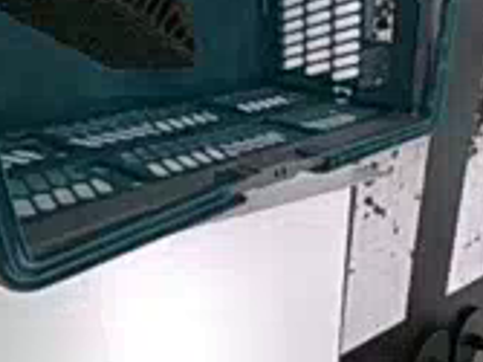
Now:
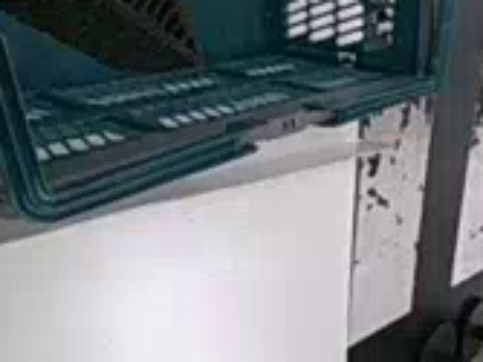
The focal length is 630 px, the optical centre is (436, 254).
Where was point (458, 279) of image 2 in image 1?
[453, 287]
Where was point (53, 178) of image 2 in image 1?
[36, 240]
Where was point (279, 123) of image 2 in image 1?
[270, 171]
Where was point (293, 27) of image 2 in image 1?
[290, 59]
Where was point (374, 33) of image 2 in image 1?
[370, 64]
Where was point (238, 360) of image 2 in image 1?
out of view
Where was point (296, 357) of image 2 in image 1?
out of view
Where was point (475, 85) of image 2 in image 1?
[475, 95]
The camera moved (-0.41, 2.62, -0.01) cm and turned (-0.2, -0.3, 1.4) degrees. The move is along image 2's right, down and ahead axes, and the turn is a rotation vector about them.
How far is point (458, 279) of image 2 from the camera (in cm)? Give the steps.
Match in image 1: (453, 287)
Lens distortion: small
Corrected for the turn = (453, 287) rotated by (0.2, 0.3, -1.4) degrees = (457, 284)
Disparity in y = 284 − 279 = 5 px, too small to triangulate
Depth ≈ 279.9 cm
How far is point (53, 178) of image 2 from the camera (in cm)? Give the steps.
Match in image 1: (36, 240)
Lens distortion: small
Corrected for the turn = (36, 240) rotated by (0.2, 0.3, -1.4) degrees = (40, 248)
Disparity in y = 248 − 178 = 70 px
Pixels from centre = 248 − 254 = -6 px
Depth = (focal length × move down − pixels from centre × move ahead) / disparity = (630 × 2.62 − (-6) × (-0.01)) / 70 = (1650.6 − 0.06) / 70 = 1650.54 / 70 = 23.6 cm
